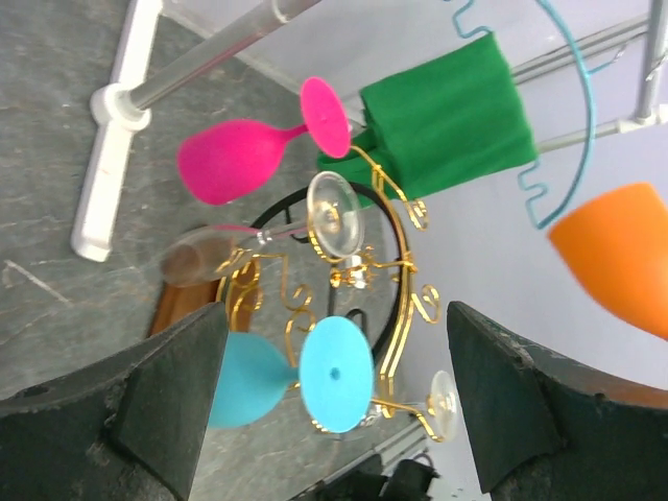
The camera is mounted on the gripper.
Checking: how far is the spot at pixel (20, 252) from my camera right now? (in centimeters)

approximately 37.5cm

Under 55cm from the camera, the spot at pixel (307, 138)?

no

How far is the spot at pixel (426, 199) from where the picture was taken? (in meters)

approximately 0.978m

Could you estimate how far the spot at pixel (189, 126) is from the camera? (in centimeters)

approximately 56.9cm

